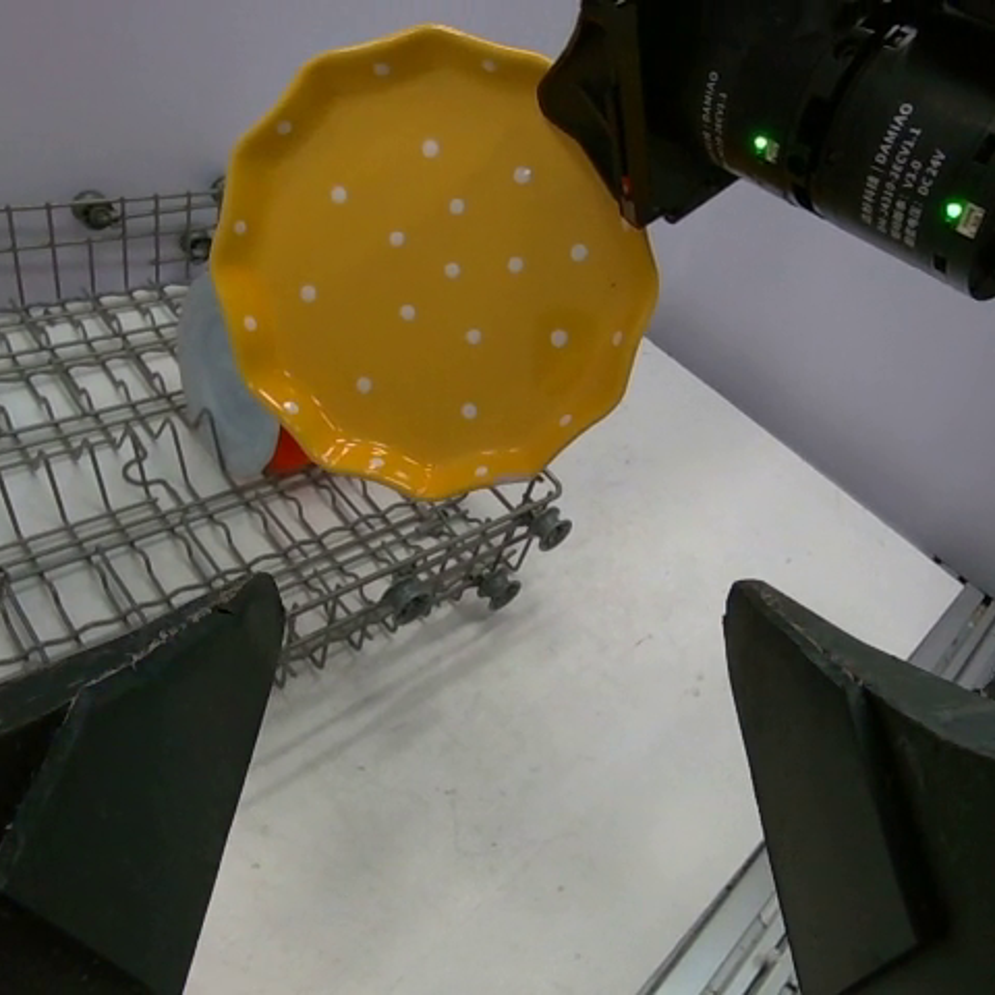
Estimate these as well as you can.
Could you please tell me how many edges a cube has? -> A cube has twelve edges.
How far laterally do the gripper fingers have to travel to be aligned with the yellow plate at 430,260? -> It's 1.6 inches left.
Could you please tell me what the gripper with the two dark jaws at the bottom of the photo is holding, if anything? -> Those two jaws are open and aren't holding anything.
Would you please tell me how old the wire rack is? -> Sorry, I can't tell its age.
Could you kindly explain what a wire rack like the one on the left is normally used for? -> It is normally used to hold dishes while they are washed or drained.
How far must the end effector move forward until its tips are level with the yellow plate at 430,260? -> 9.1 inches forward.
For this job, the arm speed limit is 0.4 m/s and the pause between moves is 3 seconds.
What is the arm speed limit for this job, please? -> It is 0.4 m/s.
